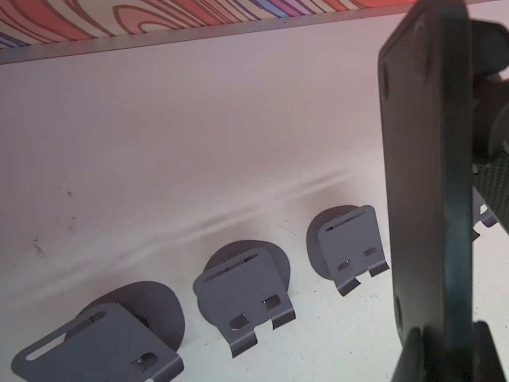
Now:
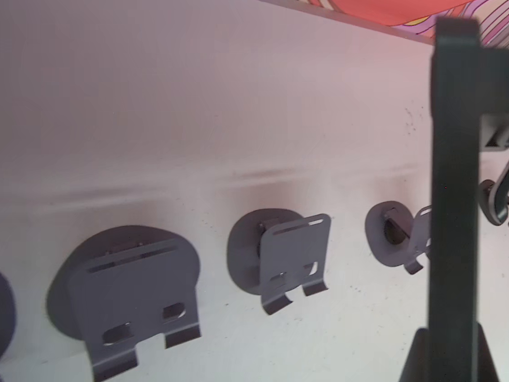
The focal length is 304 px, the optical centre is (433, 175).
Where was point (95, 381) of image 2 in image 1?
[233, 356]
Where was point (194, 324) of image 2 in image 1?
[290, 310]
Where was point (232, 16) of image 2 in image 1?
[273, 50]
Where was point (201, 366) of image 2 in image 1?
[305, 340]
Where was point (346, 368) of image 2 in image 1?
hidden
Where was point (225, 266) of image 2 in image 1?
[308, 261]
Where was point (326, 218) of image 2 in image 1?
[370, 209]
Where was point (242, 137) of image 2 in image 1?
[300, 152]
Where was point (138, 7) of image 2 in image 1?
[205, 69]
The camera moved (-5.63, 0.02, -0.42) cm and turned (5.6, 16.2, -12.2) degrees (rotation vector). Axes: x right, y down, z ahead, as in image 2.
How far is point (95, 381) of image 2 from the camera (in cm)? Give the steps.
Match in image 1: (233, 356)
Lens distortion: small, but non-square pixels can throw off triangulation
Depth by eye: about 19.9 cm
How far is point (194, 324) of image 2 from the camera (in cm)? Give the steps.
Match in image 1: (290, 310)
Lens distortion: small, but non-square pixels can throw off triangulation
Depth by eye: about 24.0 cm
